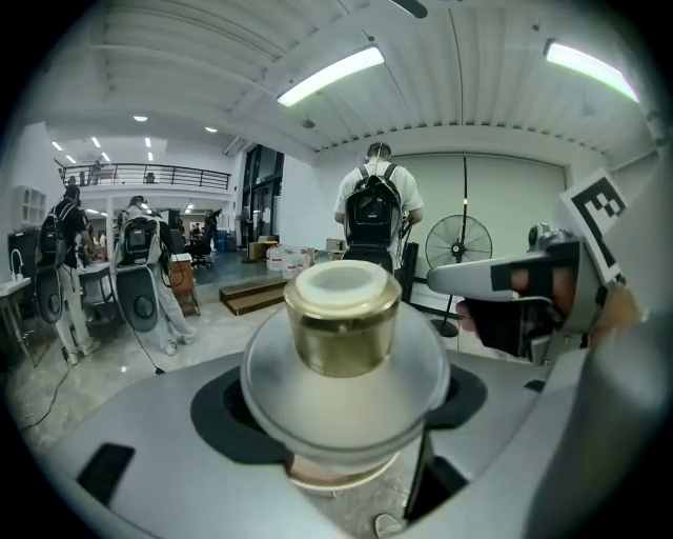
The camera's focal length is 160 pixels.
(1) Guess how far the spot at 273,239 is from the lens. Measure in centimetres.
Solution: 444.8 cm or so.
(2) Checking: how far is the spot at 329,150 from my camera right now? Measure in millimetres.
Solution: Close to 2785 mm.
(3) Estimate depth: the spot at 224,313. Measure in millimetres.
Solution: That's 1784 mm.
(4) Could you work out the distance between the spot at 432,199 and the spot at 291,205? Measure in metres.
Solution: It's about 3.103 m.
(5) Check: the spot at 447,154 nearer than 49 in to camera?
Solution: no
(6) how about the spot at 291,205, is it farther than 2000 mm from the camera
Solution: yes
